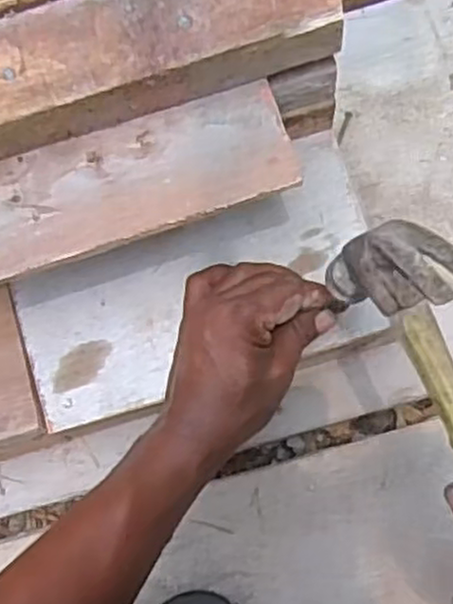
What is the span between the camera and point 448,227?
0.549m

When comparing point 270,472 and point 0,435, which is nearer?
point 0,435

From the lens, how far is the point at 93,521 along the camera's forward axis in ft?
1.176

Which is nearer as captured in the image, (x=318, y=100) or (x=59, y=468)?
(x=318, y=100)

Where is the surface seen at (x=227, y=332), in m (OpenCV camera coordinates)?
(0.001, 0.017, 0.408)

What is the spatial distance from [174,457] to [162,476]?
0.045 feet

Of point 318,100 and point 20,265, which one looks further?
point 318,100

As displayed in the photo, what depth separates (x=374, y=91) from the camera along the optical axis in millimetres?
576

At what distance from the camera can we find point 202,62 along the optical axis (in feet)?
1.290

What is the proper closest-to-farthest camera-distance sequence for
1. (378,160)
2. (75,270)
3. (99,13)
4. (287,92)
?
(99,13) < (287,92) < (75,270) < (378,160)

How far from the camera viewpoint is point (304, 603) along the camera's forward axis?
51.3cm

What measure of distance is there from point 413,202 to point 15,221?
11.64 inches

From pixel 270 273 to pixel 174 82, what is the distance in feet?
0.406

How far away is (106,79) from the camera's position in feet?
1.282

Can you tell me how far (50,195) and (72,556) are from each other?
197 millimetres

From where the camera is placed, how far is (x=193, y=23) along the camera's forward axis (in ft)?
1.292

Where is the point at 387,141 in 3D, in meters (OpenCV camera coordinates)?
(0.122, -0.121, 0.568)

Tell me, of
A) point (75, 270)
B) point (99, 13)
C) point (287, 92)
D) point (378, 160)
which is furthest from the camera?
point (378, 160)

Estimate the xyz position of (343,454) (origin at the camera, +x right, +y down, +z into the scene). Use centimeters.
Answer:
(8.4, 10.9, 52.3)

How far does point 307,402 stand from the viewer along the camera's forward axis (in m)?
0.537

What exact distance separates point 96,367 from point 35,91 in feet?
0.582

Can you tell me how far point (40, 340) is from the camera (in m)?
0.486

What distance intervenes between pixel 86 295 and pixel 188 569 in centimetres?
20.8
